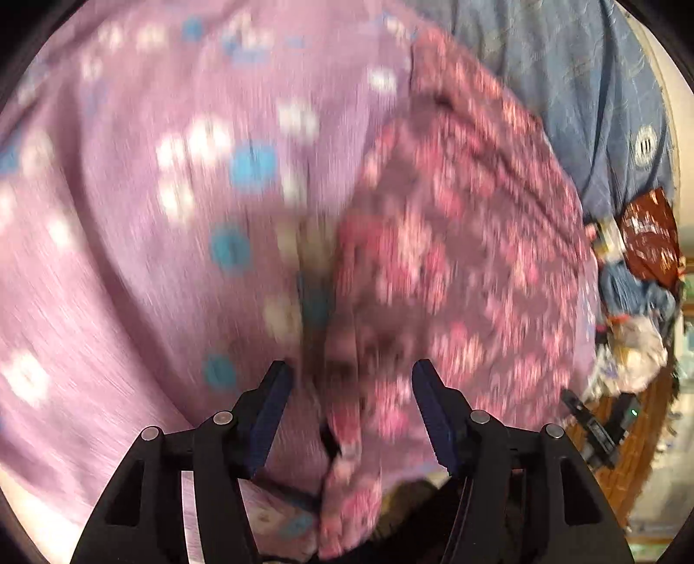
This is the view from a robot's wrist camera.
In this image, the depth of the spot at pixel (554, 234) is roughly 23.3cm.
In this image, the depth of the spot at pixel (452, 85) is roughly 15.9cm.
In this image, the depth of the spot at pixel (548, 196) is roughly 24.2cm.
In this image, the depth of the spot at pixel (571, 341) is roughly 23.8cm.
